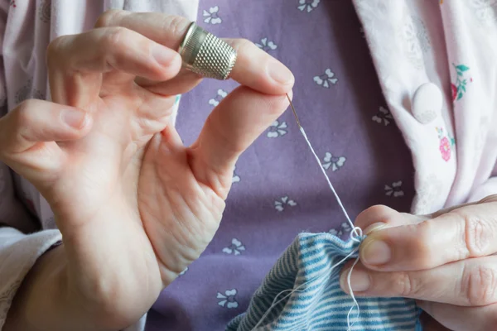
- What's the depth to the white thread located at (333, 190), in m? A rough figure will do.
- approx. 0.26 m
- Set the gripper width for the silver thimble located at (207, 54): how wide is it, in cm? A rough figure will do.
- approx. 2 cm
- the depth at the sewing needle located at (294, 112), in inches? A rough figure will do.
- approx. 10 in
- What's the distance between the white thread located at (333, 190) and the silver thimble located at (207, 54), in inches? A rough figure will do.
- approx. 3 in
